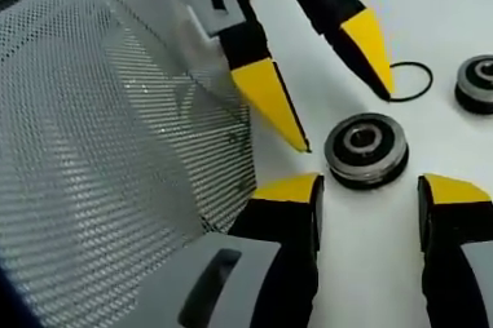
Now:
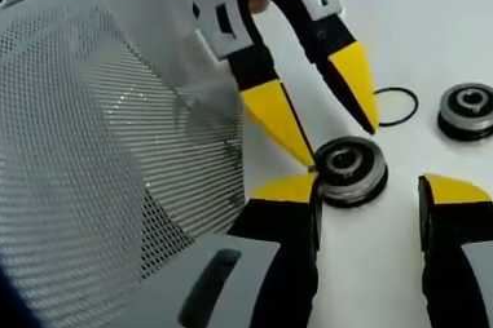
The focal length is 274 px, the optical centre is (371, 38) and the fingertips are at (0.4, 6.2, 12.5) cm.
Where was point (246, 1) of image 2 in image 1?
out of view
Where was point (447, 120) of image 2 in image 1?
[465, 93]
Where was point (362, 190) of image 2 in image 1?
[381, 170]
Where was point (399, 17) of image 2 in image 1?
out of view
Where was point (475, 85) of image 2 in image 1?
[492, 57]
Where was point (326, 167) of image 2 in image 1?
[343, 146]
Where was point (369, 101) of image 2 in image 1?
[386, 72]
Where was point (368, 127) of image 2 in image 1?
[387, 98]
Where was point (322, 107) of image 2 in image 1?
[333, 83]
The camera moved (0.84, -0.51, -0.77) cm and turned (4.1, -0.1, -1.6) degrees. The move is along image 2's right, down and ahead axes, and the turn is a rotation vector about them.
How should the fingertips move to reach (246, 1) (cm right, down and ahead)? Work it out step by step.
Same point in image 1: out of view, so can't triangulate
Estimated depth: about 14.4 cm
Right of the camera: about -7.1 cm
Down from the camera: about -2.1 cm
From the fingertips = (right, down, depth) - fingertips = (-7.1, -2.1, 14.4) - (0.4, 6.2, 12.5) = (-7.5, -8.3, 1.9) cm
Between the fingers? no
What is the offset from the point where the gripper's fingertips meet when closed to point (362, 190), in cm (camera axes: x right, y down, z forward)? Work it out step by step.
Same point in image 1: (381, 170)
Lens distortion: too large to triangulate
Estimated depth: about 11.9 cm
Right of the camera: about -0.5 cm
Down from the camera: about 7.4 cm
From the fingertips = (right, down, depth) - fingertips = (-0.5, 7.4, 11.9) - (0.4, 6.2, 12.5) = (-0.9, 1.2, -0.6) cm
Between the fingers? maybe
